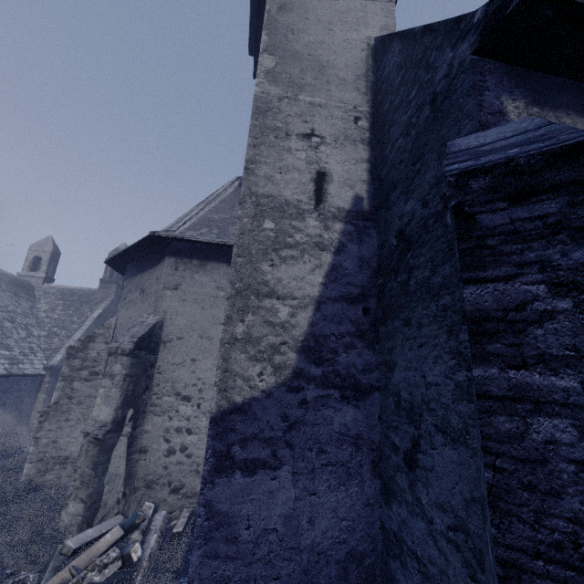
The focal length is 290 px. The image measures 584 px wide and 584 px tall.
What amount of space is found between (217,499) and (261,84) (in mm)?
7015

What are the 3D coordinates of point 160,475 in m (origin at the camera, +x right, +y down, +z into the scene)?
(-3.28, 4.58, 7.27)

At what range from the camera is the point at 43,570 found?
16.3ft

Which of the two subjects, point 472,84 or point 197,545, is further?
point 197,545

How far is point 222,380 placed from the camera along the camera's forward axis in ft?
13.5

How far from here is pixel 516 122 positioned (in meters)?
2.62

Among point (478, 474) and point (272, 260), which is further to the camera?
point (272, 260)

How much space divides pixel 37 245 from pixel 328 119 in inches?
1073

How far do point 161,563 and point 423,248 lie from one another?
22.7 feet

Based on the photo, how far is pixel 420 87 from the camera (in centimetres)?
418

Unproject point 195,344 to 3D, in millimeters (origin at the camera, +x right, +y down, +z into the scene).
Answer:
(-2697, 1470, 8180)

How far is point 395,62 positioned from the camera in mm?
5203

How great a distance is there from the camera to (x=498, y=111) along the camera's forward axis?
300 cm

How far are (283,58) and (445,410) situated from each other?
6.94 meters

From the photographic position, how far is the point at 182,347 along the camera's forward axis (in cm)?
811

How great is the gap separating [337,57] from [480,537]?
8.08 metres

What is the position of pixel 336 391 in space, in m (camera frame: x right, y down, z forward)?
(0.66, 1.48, 4.32)

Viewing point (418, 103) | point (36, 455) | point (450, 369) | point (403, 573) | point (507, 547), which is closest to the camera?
point (507, 547)

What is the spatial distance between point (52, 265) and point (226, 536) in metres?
27.9

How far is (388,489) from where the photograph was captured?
3.88 meters

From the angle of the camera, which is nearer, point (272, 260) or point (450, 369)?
point (450, 369)

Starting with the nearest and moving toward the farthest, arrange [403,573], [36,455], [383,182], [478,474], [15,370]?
[478,474] < [403,573] < [383,182] < [36,455] < [15,370]

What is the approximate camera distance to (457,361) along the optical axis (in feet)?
9.33
